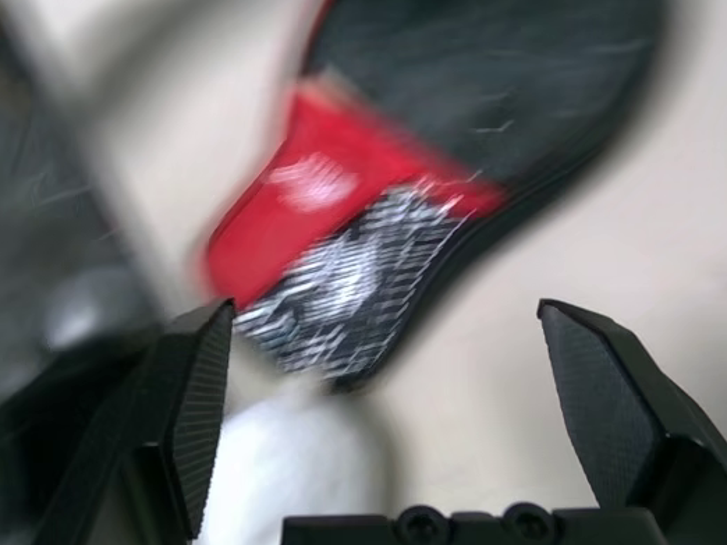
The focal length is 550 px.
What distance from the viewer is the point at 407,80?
11.49 inches

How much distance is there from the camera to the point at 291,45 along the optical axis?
1.070 feet

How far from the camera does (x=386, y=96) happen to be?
0.297 metres

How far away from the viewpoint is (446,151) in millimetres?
285

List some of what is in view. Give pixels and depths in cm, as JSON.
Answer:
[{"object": "case", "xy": [471, 102], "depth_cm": 28.1}]

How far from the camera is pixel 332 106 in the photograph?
1.020 ft

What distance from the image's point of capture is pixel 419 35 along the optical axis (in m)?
0.286

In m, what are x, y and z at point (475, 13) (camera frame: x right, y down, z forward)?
(0.057, -0.130, 0.276)

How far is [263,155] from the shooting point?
326 mm

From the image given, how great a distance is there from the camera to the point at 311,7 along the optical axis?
12.73 inches
